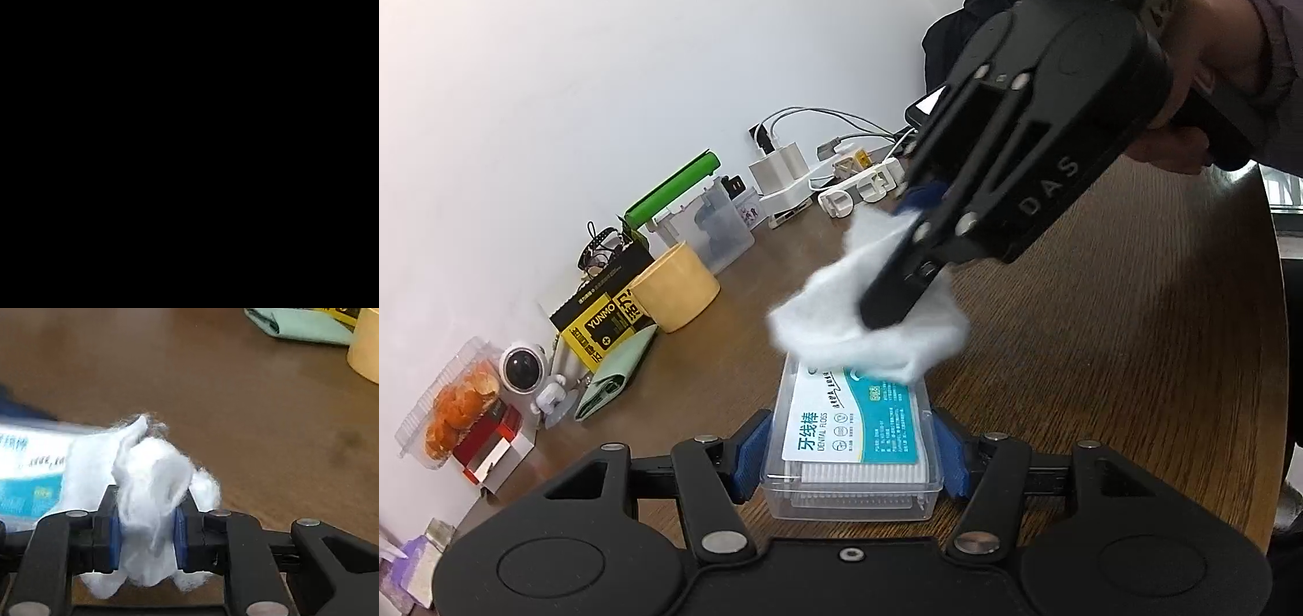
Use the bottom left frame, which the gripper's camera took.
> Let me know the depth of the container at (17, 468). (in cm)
around 17.9 cm
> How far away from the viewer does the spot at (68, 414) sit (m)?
around 0.283 m
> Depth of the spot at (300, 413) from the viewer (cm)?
around 34.6 cm
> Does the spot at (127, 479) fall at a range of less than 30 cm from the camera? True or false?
true
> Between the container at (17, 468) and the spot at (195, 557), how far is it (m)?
around 0.113 m
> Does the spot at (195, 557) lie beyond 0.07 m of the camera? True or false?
true
